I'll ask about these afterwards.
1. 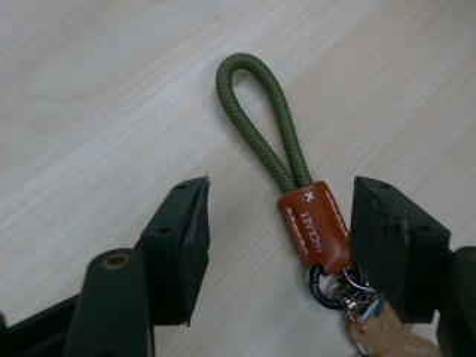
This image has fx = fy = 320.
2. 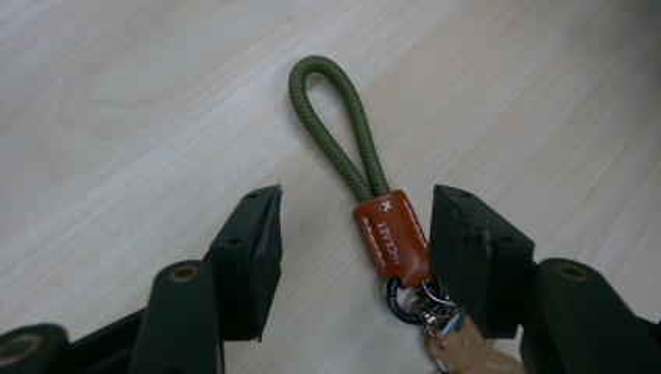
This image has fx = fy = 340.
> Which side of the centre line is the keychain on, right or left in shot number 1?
right
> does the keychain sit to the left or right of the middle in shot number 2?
right
